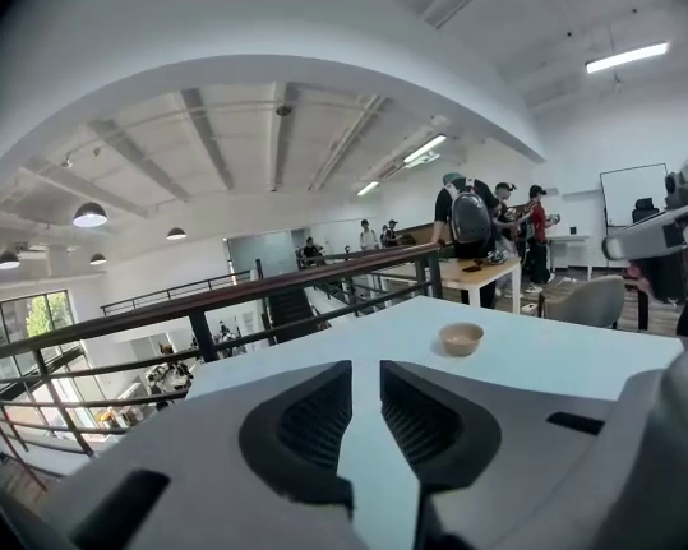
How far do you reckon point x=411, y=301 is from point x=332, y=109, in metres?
They're about 3.659 m apart.

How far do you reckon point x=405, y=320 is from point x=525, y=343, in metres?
They're about 0.408 m apart.

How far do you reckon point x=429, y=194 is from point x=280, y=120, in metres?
They're about 4.149 m apart.

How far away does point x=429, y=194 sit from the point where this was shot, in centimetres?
Close to 484.8 cm.

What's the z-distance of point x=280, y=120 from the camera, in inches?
110.2 in from the camera.

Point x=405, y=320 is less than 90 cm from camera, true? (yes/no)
Yes.

